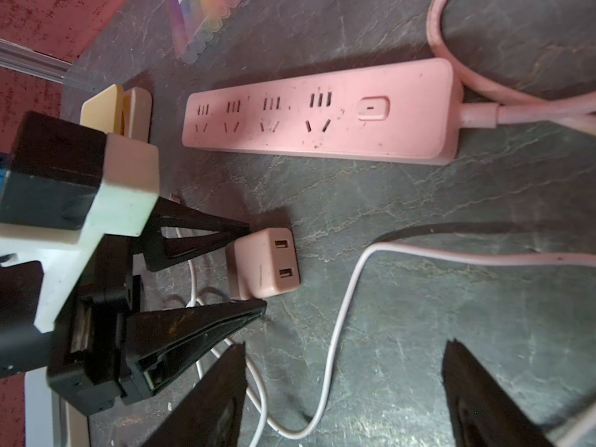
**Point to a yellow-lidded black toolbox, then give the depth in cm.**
I don't see a yellow-lidded black toolbox.

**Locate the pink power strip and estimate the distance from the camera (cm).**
column 319, row 112, 17.8 centimeters

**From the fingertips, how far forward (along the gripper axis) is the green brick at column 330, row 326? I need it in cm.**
I can't tell, because I don't see any green brick.

